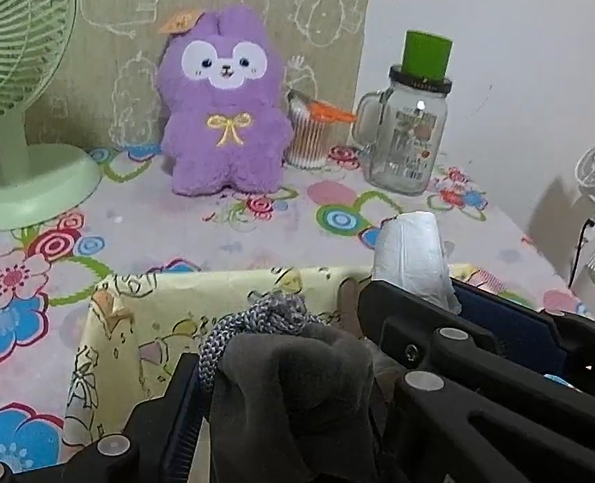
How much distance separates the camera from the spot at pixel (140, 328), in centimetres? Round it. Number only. 19
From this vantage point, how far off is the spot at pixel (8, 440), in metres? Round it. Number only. 0.19
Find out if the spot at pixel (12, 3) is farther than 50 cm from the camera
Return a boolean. False
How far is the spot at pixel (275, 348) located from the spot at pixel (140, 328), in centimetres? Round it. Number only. 14
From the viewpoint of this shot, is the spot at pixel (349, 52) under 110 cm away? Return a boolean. True
